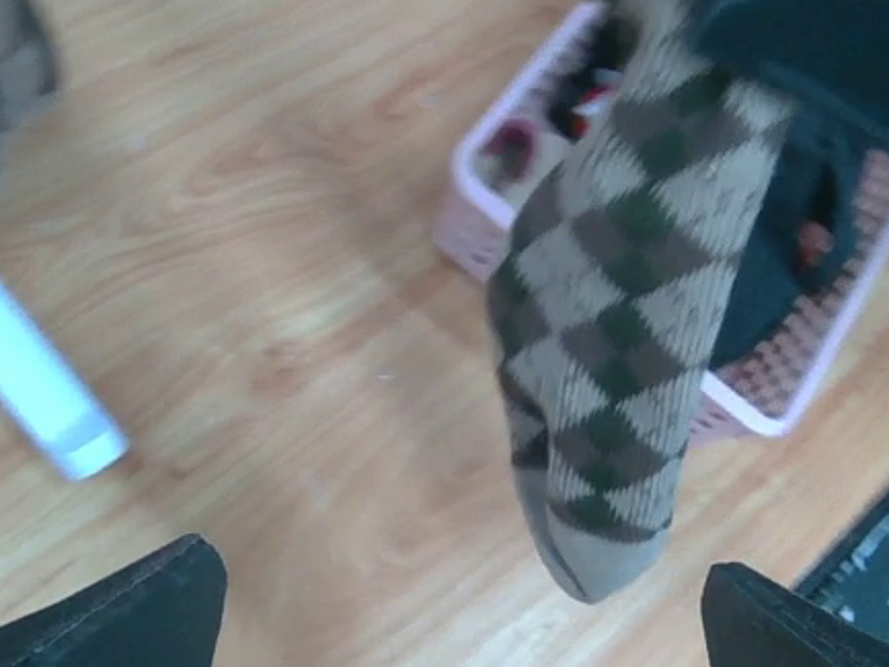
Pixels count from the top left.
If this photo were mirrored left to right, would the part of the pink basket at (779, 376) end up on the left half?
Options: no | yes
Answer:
yes
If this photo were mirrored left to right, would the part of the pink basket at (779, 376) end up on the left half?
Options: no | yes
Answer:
yes
